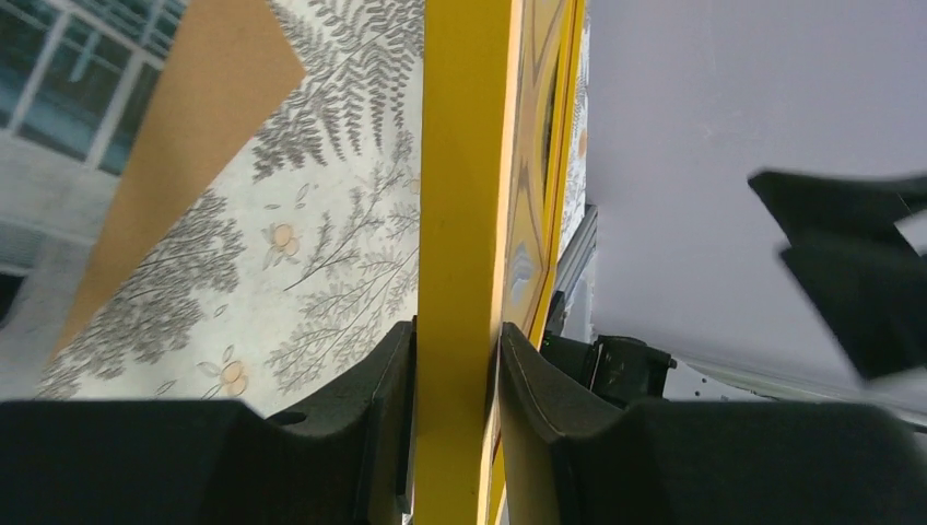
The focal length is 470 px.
Longest side of the pane near (x=69, y=106) — how long in meters? Answer: 0.034 m
